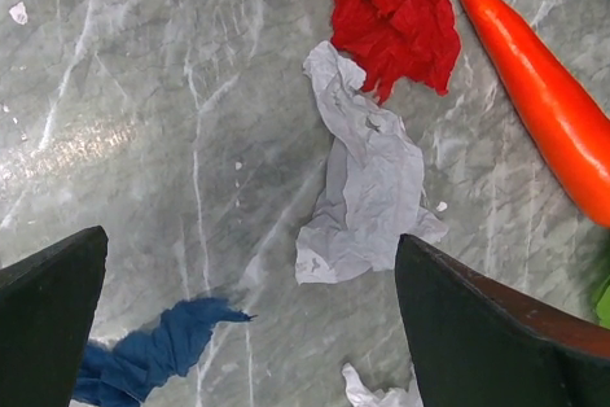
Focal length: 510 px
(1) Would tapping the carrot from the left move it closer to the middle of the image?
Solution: no
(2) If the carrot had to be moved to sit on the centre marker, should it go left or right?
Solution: left
